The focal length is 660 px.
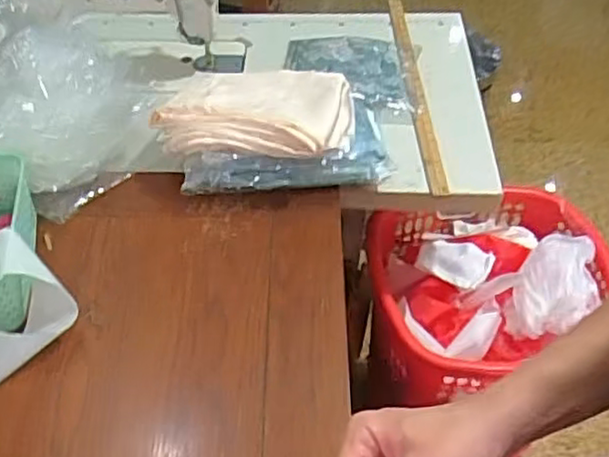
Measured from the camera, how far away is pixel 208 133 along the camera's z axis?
36.91 inches

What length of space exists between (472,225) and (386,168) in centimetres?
44.6

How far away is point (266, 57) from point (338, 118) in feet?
1.475

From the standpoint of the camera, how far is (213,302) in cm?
85.8

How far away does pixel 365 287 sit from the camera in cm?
147.0

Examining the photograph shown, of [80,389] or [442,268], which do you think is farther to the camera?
[442,268]

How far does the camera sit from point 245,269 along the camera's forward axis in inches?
34.92

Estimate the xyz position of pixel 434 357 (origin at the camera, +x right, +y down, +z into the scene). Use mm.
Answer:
(213, 214, 1106)

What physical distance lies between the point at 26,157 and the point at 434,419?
2.430 ft

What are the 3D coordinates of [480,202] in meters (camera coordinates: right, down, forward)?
(0.273, -0.038, 1.070)

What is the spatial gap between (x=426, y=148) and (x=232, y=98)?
32.8 cm

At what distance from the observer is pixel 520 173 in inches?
90.05

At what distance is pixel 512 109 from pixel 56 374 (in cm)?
208.1

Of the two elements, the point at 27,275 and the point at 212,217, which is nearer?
the point at 27,275

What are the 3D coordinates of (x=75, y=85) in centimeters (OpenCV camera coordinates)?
(-37.5, -23.4, 106.1)

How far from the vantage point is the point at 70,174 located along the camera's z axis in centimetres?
96.9

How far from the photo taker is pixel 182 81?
4.071ft

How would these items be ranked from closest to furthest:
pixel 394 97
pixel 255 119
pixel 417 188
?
pixel 255 119 → pixel 417 188 → pixel 394 97

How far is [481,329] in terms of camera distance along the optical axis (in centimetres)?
116.0

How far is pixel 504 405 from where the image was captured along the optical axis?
41.7 cm

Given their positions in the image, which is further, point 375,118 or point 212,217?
point 375,118

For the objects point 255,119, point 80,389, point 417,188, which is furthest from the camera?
point 417,188

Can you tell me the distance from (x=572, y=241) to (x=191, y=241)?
693mm
